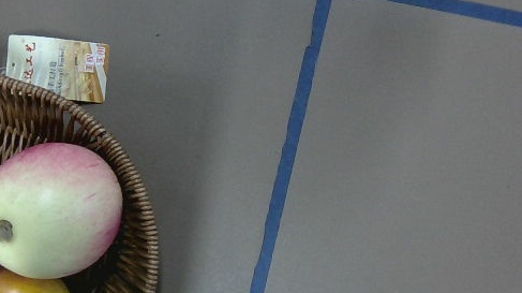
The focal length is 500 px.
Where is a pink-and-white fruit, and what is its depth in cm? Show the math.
Location: (49, 207)
Endpoints: (49, 143), (49, 277)
Apparent span = 277 - 143 = 134 px
True span ≈ 7.9 cm
Depth = focal length · true span / apparent span = 500 · 7.9 / 134 = 29.5 cm
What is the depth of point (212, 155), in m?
0.354
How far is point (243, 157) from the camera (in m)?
0.353
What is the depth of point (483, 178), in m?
0.342
